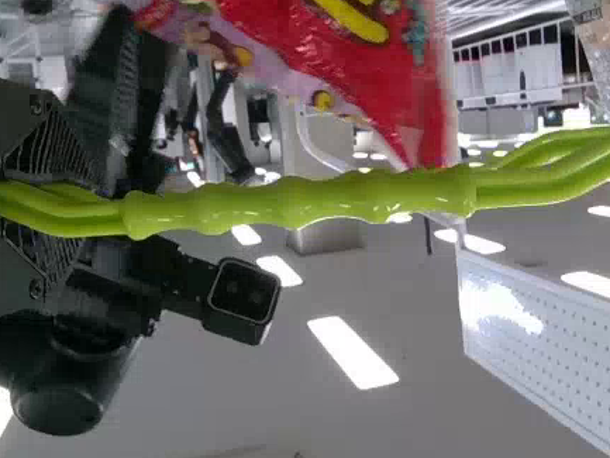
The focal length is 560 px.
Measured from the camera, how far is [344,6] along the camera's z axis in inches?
7.34

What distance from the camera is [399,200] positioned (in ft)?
0.455

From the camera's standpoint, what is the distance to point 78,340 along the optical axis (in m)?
0.312

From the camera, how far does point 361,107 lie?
0.188m

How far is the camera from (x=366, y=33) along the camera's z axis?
0.620 ft

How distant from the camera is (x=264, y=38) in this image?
178 millimetres

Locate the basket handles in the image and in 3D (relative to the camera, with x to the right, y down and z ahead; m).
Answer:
(320, 196), at (0.004, -0.008, 0.139)

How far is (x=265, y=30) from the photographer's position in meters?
0.176

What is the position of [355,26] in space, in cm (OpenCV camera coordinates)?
(1.7, -7.0, 18.7)

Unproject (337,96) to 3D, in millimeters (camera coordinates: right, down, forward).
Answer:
(11, -45, 187)

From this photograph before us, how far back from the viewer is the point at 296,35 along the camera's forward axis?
17.9cm
